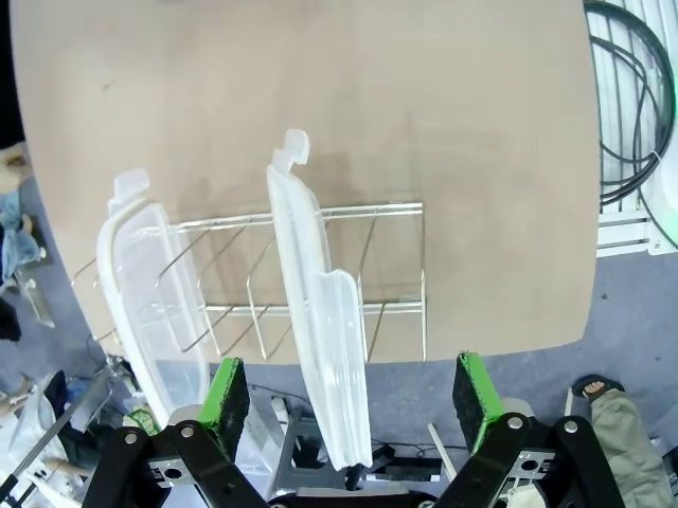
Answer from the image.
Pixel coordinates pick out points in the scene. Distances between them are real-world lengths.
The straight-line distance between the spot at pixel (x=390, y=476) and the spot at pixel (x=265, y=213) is 1.726 m.
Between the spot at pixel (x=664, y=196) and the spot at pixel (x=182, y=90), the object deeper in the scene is the spot at pixel (x=664, y=196).
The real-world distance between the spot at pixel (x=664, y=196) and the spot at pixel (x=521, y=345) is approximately 0.282 m.
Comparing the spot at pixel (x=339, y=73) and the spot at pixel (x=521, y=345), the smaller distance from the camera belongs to the spot at pixel (x=339, y=73).
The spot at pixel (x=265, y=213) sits 0.325 m from the camera.
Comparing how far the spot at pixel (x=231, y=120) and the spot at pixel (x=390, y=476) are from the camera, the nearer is the spot at pixel (x=231, y=120).
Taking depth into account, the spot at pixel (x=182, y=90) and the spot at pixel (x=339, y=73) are 0.138 m apart.
